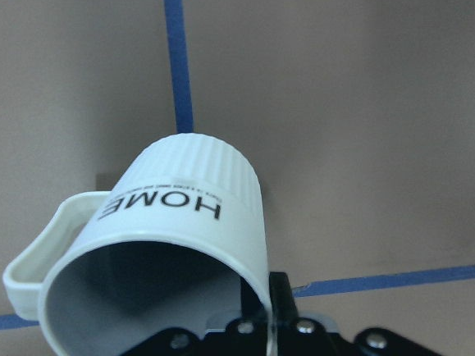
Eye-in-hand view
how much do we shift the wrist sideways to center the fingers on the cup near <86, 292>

Left 3.0 inches.

